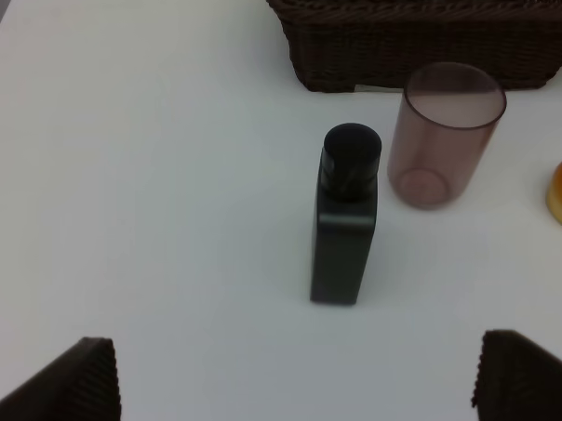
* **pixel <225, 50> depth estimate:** 54.4 cm
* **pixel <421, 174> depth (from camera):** 40.3 cm
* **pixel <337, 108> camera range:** 49.9 cm
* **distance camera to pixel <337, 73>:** 48.4 cm
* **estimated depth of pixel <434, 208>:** 43.5 cm
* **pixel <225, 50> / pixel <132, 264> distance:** 24.5 cm
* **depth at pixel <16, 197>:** 43.5 cm
